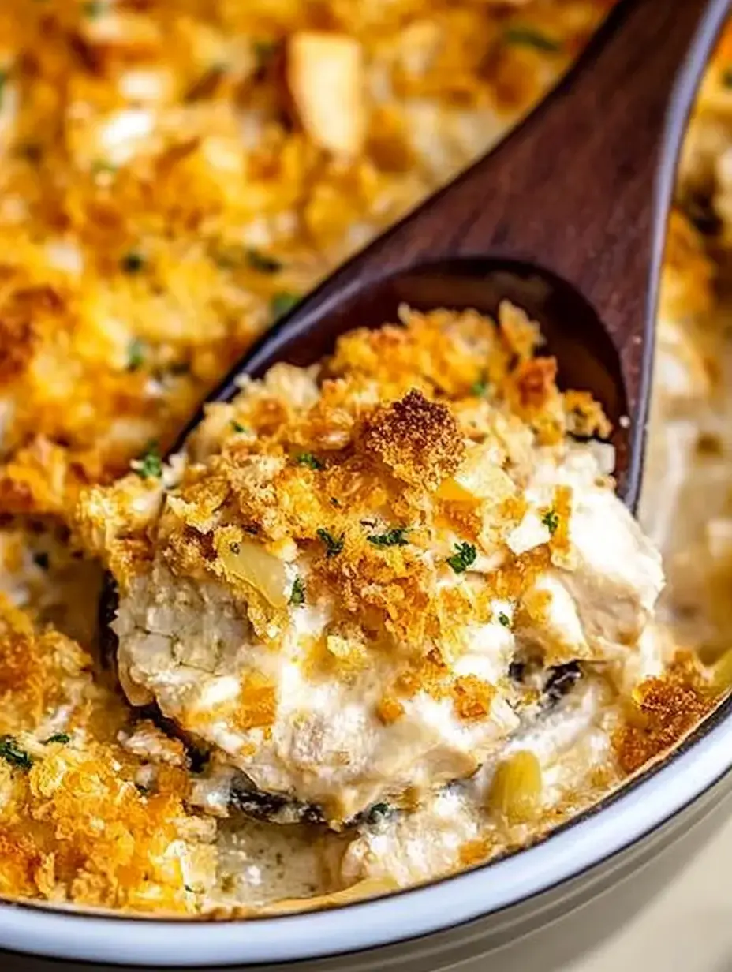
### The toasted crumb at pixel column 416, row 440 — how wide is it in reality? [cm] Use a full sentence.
A grasp on the toasted crumb at pixel column 416, row 440 requires a jaw opening of about 1.0 cm.

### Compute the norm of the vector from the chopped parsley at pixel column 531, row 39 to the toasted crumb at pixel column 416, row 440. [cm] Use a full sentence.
The distance of the chopped parsley at pixel column 531, row 39 from the toasted crumb at pixel column 416, row 440 is about 11.5 cm.

